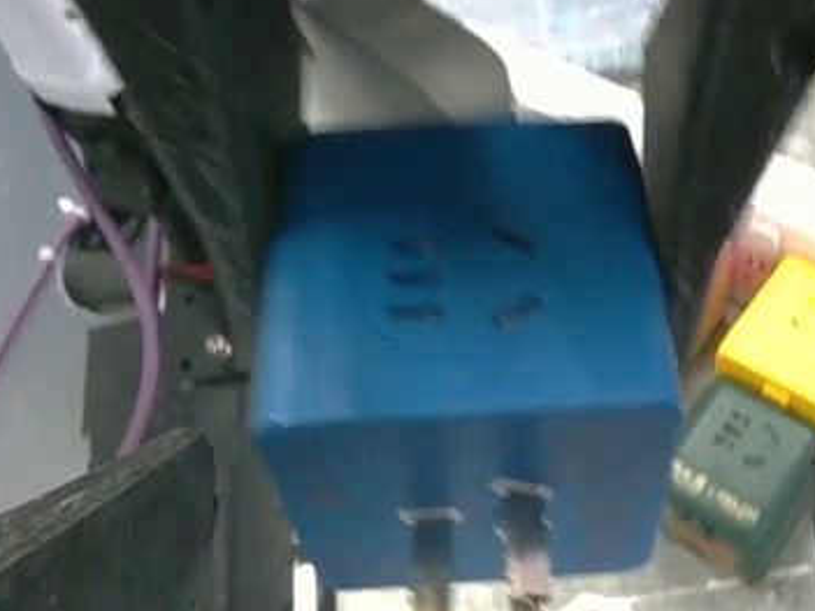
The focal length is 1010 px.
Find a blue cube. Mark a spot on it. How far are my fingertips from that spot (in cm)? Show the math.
Where the fingertips would meet: at (508, 457), depth ≈ 14.9 cm
Blue cube: at (465, 340), depth ≈ 14.3 cm
Forward = object depth − fingertip depth = 14.3 − 14.9 = -0.6 cm
Right of the fingertips ≈ -0.6 cm
Down from the fingertips ≈ -1.7 cm
Straight-line distance = √(forward² + right² + down²) = √((-0.6)² + (-0.6)² + (-1.7)²) = 1.9 cm
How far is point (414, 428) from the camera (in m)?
0.137
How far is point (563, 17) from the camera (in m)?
0.565
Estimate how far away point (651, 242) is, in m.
0.156
